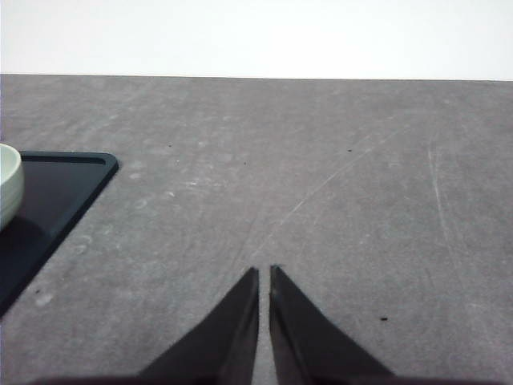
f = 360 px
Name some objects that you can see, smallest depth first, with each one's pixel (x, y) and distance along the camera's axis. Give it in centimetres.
- white bowl: [11, 173]; 28.6 cm
- black tray: [60, 188]; 37.5 cm

